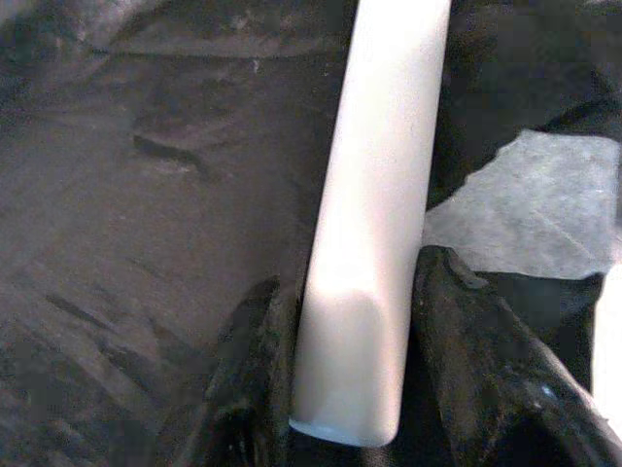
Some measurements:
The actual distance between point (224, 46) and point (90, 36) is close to 0.080 metres.
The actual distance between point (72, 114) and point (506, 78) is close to 0.173 metres.
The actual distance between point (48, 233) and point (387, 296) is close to 0.132 metres.
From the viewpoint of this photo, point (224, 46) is 0.156 metres away.
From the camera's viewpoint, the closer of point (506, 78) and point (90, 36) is point (506, 78).
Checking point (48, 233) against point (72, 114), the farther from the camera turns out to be point (72, 114).
